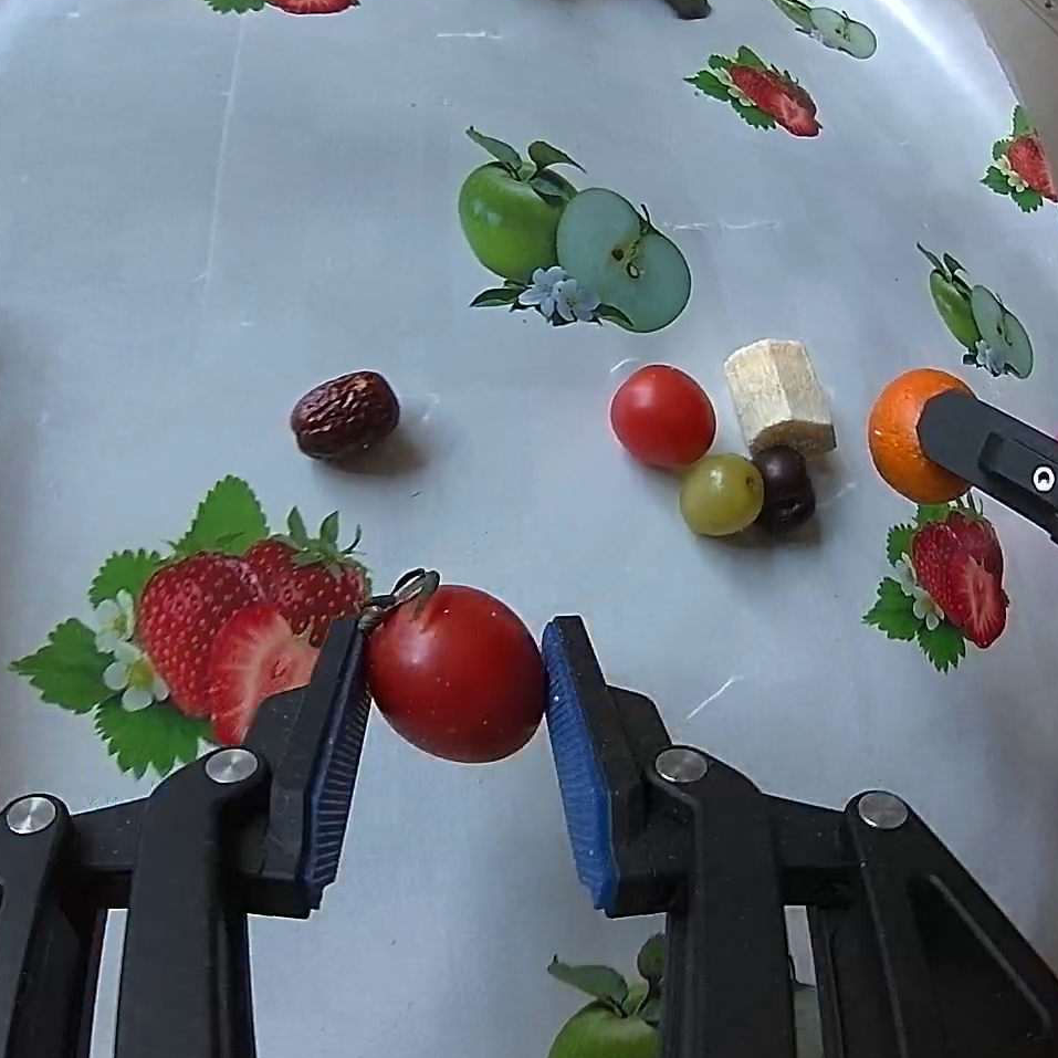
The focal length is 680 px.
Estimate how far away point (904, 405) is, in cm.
14.5
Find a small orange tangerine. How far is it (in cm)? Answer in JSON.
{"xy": [896, 451], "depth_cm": 14.8}
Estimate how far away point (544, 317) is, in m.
0.219
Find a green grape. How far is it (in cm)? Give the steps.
Pixel: (723, 486)
Edge pixels: (721, 454), (721, 535)
Span in pixels = 535 − 454 = 81 px
Real span ≈ 2.3 cm
Distance from the camera = focal length × real span ÷ span in pixels = 680 × 2.3 ÷ 81 = 19.3 cm
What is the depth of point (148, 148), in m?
0.201
